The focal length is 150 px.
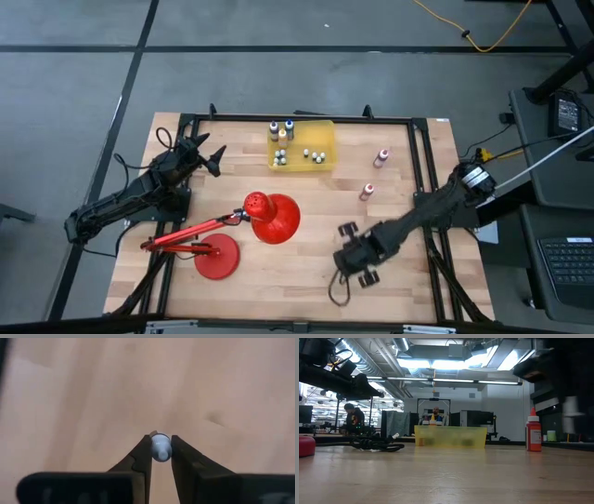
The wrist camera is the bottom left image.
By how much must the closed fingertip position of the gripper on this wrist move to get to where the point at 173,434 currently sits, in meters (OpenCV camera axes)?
(0.020, -0.004, 0.067)

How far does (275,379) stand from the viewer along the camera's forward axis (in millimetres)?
171

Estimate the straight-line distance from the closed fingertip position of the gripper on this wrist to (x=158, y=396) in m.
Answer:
0.076

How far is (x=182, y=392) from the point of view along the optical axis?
0.555 ft

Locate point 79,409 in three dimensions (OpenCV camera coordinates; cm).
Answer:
(-7.7, -1.4, 16.8)

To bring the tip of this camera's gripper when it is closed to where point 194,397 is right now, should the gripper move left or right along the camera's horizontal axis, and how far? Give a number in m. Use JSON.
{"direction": "right", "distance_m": 0.042}

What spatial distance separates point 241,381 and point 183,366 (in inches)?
2.73

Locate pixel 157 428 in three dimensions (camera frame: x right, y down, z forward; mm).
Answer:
(11, 8, 174)

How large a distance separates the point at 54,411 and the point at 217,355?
0.193 meters

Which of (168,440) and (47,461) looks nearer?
(168,440)

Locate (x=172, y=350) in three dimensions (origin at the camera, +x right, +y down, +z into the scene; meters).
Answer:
(0.027, -0.077, 0.162)

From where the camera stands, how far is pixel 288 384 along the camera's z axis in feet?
0.564

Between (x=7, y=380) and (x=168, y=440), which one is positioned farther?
(x=7, y=380)

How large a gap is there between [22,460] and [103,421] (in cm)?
10.7

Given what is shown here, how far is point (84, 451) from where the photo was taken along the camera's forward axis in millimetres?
175

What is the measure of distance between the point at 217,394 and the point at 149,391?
78 mm

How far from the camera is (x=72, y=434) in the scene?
17.2 cm

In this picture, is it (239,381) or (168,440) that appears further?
(239,381)

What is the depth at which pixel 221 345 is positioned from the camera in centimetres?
16.3

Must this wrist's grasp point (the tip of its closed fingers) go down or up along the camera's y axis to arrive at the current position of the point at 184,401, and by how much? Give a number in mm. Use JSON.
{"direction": "up", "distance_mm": 41}

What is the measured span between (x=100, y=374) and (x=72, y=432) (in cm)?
7.3

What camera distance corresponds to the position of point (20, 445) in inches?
6.75

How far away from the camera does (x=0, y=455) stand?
172mm

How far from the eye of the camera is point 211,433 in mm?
177

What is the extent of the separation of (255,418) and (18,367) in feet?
0.896
